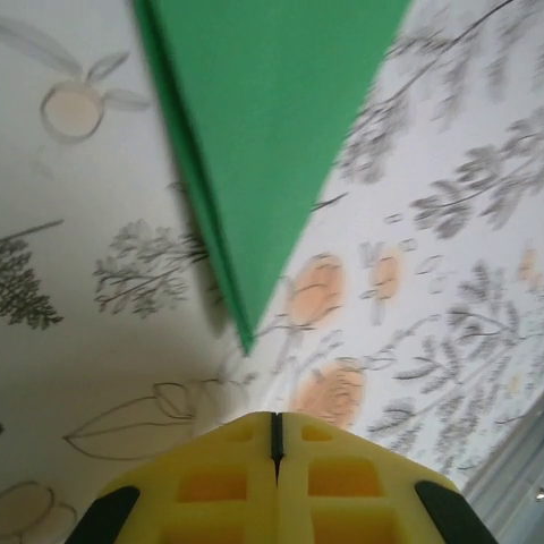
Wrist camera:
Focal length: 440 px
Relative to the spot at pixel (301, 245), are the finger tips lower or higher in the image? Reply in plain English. In the image, the finger tips appear lower than the spot at pixel (301, 245).
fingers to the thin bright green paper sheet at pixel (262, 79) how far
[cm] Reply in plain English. Something like 7 centimetres.
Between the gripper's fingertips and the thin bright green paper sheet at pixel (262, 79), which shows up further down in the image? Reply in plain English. In the image, the gripper's fingertips appear further down.
